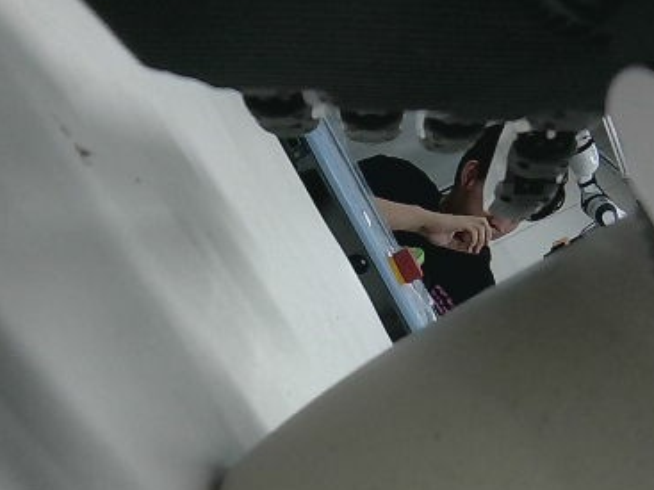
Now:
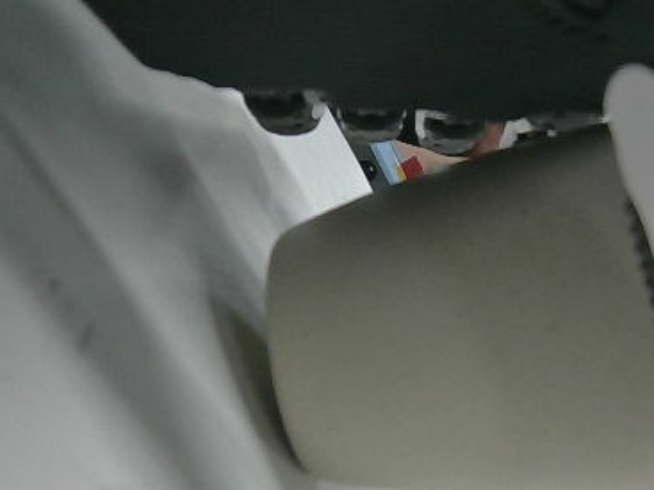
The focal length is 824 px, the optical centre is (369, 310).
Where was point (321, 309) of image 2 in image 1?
out of view
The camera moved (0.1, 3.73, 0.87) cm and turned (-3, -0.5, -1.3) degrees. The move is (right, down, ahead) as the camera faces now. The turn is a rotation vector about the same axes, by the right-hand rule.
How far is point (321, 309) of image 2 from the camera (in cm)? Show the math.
Match in image 1: out of view, so can't triangulate
Depth ≈ 13.5 cm
